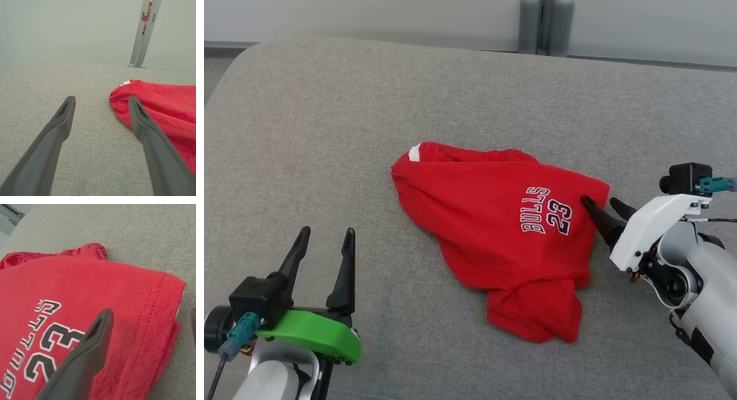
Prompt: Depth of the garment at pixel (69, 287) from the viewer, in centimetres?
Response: 13.9

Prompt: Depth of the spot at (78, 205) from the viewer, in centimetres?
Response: 31.6

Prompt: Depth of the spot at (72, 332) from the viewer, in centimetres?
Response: 12.4

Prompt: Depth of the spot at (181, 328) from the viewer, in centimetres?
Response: 12.3

